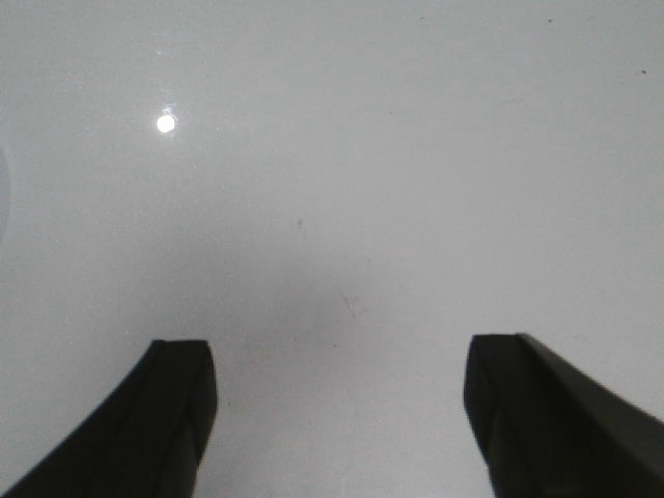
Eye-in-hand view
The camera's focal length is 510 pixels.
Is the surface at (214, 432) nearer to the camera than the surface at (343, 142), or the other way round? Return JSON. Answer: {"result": "surface at (214, 432)"}
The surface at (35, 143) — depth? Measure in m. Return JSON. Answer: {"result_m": 0.351}
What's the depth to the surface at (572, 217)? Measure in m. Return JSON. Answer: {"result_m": 0.352}
